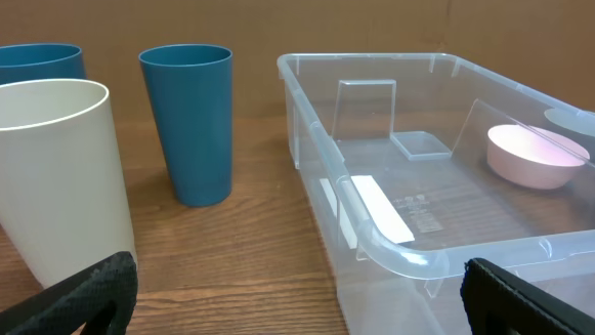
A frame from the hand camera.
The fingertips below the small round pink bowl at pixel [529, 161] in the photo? yes
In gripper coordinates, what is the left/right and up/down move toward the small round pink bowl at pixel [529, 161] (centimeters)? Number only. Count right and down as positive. +25.6, +10.1
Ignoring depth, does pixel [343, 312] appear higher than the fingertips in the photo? no
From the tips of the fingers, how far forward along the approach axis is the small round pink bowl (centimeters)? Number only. 25.8
